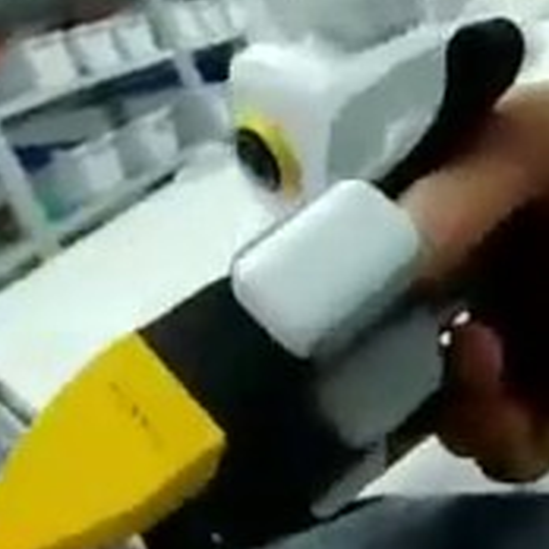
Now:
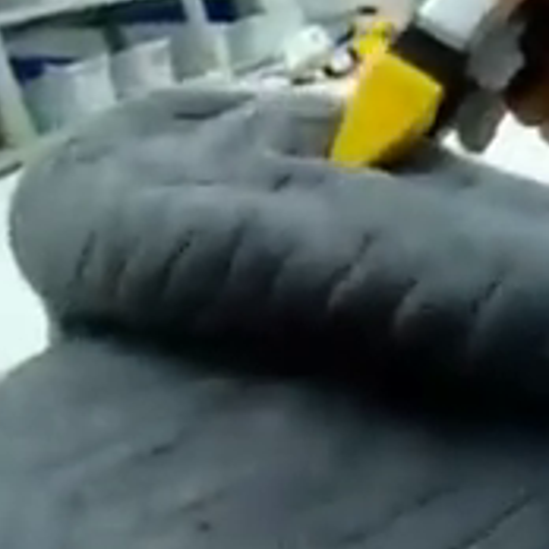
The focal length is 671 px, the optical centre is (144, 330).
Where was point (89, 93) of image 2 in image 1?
[99, 172]
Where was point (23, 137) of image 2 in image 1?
[38, 228]
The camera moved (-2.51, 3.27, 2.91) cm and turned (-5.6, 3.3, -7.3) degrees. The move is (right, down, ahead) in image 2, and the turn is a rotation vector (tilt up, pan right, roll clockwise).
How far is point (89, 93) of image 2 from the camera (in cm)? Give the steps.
Same point in image 1: (99, 172)
Lens distortion: too large to triangulate
Depth ≈ 311.3 cm
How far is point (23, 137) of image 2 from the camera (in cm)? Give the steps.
Same point in image 1: (38, 228)
Lens distortion: too large to triangulate
Depth ≈ 261.2 cm
